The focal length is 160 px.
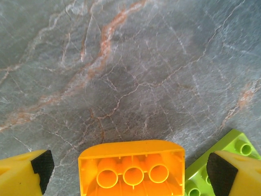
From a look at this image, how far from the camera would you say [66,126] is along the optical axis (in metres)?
0.11

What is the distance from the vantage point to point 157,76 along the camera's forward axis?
0.11 metres

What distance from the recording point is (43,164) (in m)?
0.08

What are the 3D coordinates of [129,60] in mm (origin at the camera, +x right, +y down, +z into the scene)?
(1, -26, 111)

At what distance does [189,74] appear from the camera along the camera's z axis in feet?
0.38

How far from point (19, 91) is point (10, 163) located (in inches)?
2.01

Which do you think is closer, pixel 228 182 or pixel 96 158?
pixel 228 182

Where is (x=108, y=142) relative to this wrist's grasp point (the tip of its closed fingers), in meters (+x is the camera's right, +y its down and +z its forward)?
(-0.015, -0.003, 0.022)

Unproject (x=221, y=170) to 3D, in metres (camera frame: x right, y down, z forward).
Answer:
(0.047, 0.037, 0.081)

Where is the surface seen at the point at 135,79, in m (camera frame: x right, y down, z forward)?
(0.005, -0.013, 0.113)

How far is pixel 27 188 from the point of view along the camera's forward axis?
0.07 meters

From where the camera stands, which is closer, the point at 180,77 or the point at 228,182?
the point at 228,182

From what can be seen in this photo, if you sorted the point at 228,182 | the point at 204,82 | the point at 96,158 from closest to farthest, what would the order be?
the point at 228,182
the point at 96,158
the point at 204,82

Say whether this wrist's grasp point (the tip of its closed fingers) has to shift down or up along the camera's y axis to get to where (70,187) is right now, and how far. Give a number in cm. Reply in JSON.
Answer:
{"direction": "down", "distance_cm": 3.0}

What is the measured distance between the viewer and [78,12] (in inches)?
4.09

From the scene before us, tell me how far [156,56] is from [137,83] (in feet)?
0.08

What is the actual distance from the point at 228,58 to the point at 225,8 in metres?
0.04

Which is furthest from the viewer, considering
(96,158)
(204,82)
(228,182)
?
(204,82)

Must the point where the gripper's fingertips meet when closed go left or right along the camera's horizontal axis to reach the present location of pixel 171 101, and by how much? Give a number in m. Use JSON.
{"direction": "right", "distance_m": 0.030}

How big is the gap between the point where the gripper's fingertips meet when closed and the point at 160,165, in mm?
21

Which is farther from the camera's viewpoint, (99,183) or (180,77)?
(180,77)

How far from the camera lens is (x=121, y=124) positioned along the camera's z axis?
0.12m

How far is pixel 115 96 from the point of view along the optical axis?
11.2 centimetres

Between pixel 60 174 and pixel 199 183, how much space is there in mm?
100

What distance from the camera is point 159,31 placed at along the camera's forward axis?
111 millimetres

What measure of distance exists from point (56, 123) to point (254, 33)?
158mm

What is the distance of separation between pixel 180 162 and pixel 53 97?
0.303ft
